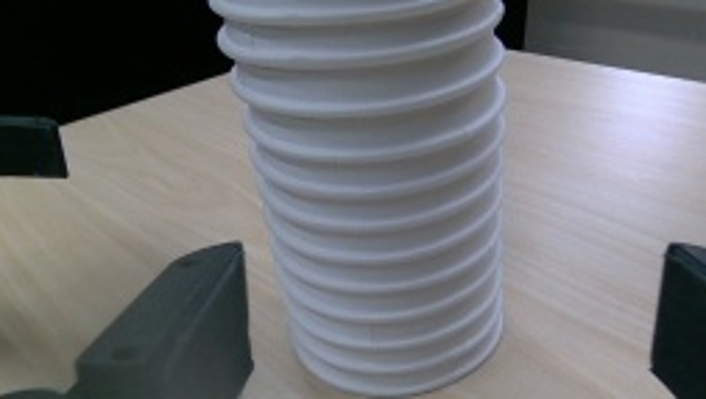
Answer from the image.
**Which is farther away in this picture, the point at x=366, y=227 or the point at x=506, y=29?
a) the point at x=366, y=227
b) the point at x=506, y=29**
b

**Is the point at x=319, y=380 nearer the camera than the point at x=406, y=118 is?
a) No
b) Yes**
a

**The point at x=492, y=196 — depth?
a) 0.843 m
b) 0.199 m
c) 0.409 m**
b

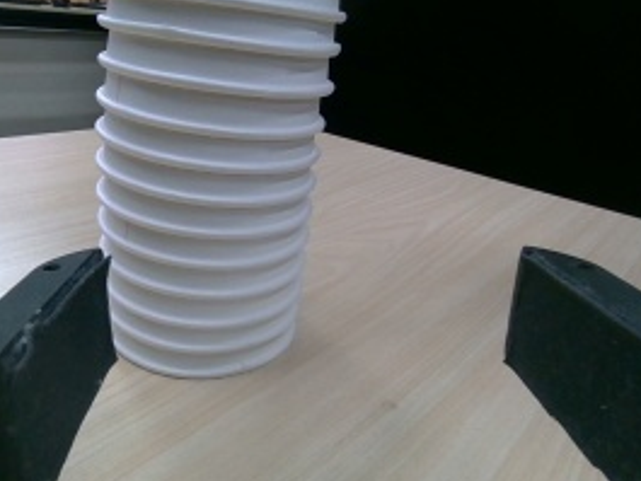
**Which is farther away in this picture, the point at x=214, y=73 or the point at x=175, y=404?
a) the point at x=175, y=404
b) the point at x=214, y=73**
a

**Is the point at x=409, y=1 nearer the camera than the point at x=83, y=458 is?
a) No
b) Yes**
a

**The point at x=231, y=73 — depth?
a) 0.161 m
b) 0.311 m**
a

